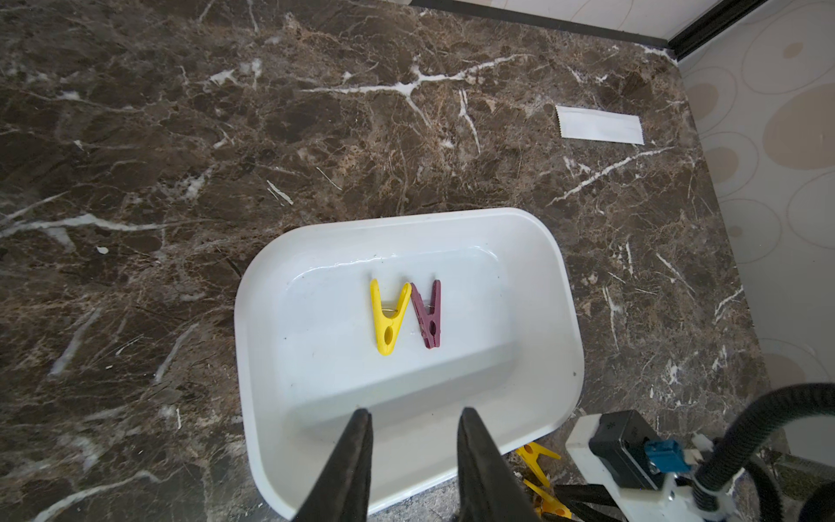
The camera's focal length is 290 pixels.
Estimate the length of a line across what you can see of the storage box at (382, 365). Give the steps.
Actual span ≈ 24.7 cm
Opposite edges: (238, 379), (582, 346)
Apparent span = √((582 − 238)² + (379 − 346)²) = 346 px
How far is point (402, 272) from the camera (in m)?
0.260
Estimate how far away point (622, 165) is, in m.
0.393
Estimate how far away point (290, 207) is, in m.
0.241
